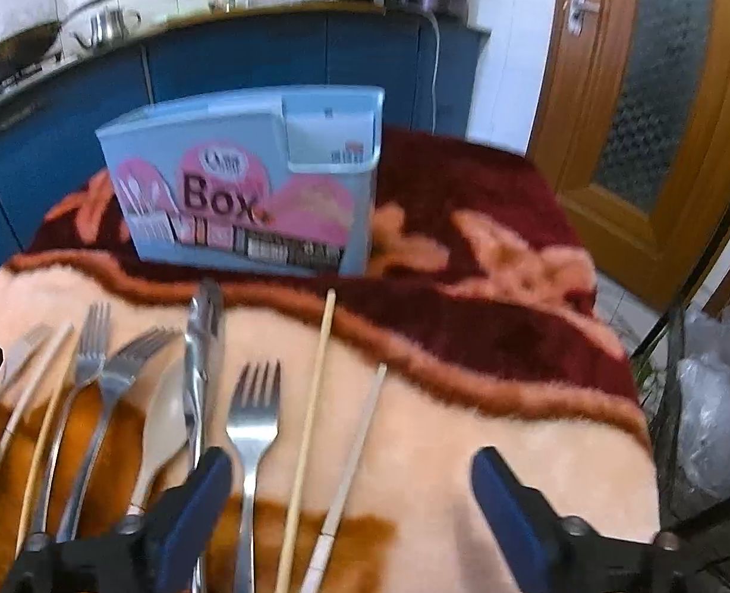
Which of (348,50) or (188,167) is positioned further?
(348,50)

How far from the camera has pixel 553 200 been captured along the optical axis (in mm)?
344

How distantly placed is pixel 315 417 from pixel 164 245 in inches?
6.81

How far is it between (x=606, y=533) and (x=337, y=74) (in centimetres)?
108.2

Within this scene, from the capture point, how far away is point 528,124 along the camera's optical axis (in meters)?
1.256

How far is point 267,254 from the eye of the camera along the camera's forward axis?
0.751ft

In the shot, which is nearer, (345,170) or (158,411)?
(158,411)

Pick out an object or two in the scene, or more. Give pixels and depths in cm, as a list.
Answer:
- spoon (167, 418): 15.1 cm
- knife (200, 358): 16.9 cm
- steel fork (253, 418): 15.3 cm
- blue box (253, 198): 20.2 cm

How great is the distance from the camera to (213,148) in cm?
18.1

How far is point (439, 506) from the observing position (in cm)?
13.1

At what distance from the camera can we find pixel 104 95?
504 mm

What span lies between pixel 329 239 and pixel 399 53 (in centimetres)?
107.1

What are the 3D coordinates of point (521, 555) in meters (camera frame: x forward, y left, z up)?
(0.064, -0.038, -0.059)

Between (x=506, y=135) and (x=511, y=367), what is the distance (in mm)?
1473

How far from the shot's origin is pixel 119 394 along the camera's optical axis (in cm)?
14.4

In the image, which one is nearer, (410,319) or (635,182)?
(410,319)

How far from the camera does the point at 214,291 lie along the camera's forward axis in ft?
0.696

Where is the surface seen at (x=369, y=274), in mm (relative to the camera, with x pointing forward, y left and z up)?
(259, -3, 16)
